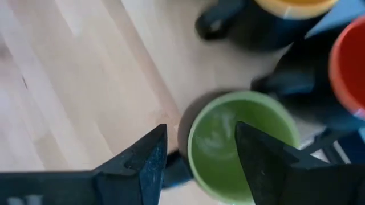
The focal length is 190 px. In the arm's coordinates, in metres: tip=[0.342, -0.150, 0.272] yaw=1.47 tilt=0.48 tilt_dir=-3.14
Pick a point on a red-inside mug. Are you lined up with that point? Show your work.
Red-inside mug: at (349, 63)
Spot straight below the gripper: (195, 128)
Gap right in the picture ~ 0.113 m
Gap up in the picture ~ 0.052 m
Picture right, in the arm's axes = (cos(yaw), sin(yaw)) = (cos(1.47), sin(1.47)) = (0.101, 0.995)
Picture up, in the arm's axes = (-sin(yaw), cos(yaw)) = (-0.995, 0.101)
Move = gap right * picture right + gap up * picture up = 0.113 * (0.101, 0.995) + 0.052 * (-0.995, 0.101) = (-0.040, 0.118) m
New position = tip + move = (0.342, -0.150) + (-0.040, 0.118) = (0.302, -0.032) m
Distance to move = sqrt((-0.040)**2 + 0.118**2) = 0.125 m
Lined up (within 0.02 m)? 0.125 >= 0.02, so no
